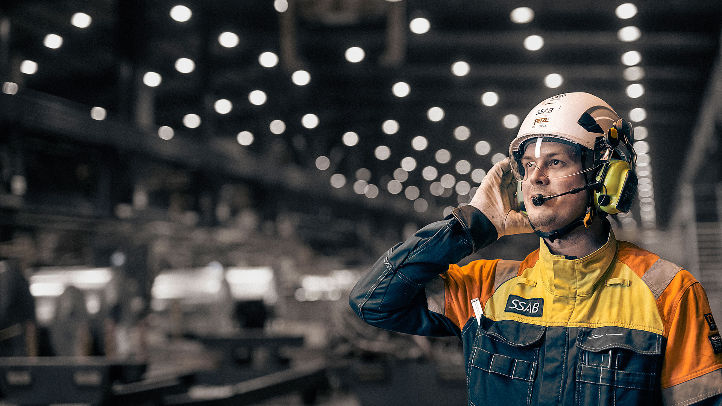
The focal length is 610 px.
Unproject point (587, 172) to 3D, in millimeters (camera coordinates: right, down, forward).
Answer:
(643, -86, 1741)

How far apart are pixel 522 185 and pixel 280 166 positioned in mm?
16397

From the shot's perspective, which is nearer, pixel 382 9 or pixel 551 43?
pixel 382 9

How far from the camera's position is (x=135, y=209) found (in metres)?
11.8

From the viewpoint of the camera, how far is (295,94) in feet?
43.5

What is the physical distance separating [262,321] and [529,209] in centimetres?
872

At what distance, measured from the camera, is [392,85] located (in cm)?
1270

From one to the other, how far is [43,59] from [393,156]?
11.5 m

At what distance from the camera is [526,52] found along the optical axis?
1048 centimetres

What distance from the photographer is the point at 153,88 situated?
484 inches

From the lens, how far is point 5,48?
8.83m

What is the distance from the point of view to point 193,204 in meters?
14.9

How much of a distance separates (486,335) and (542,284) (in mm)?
219

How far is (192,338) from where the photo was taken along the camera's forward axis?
9.41 m

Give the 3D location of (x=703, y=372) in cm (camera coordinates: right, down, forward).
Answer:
(81, 40, 146)

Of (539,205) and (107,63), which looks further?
(107,63)

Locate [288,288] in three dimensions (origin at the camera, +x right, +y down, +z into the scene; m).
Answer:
(-2.27, 2.69, 19.19)

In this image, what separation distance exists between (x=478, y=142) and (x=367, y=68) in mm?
6093

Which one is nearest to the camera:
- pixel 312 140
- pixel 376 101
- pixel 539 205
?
pixel 539 205

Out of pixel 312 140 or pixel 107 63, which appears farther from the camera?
pixel 312 140

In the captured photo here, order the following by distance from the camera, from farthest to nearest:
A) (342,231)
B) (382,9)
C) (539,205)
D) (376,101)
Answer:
(342,231) > (376,101) > (382,9) > (539,205)

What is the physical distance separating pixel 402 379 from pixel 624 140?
4.27 m

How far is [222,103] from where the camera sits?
1432 cm
